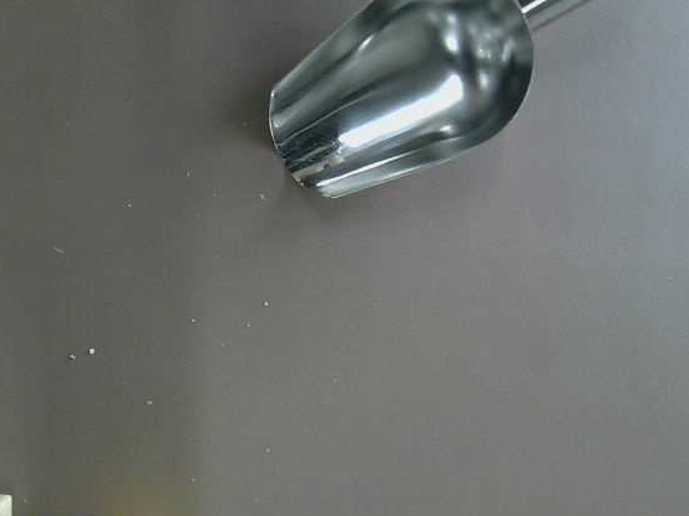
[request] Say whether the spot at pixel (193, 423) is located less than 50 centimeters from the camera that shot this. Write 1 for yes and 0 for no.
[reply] 1
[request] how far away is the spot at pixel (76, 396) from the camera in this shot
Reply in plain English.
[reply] About 33.1 centimeters from the camera.
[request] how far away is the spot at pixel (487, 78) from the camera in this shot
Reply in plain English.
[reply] Estimated at 31.2 centimeters.
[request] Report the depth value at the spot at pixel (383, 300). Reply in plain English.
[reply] Approximately 34.6 centimeters.
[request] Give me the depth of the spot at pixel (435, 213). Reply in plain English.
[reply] About 34.8 centimeters from the camera.
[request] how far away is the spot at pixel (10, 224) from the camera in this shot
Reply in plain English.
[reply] I'd say 32.4 centimeters.
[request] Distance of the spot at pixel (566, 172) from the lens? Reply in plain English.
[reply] Estimated at 35.5 centimeters.
